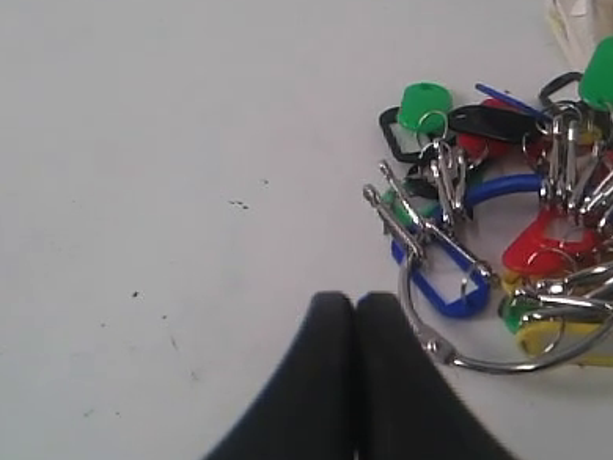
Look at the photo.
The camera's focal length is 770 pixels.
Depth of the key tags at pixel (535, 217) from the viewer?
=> 30.7 centimeters
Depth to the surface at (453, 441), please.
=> 7.9 centimeters
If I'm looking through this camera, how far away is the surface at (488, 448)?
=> 7.9 centimeters
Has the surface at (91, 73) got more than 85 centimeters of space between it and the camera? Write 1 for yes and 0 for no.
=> 0
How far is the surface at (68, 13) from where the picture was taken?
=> 44.5 centimeters
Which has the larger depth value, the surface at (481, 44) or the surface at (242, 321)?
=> The surface at (481, 44)
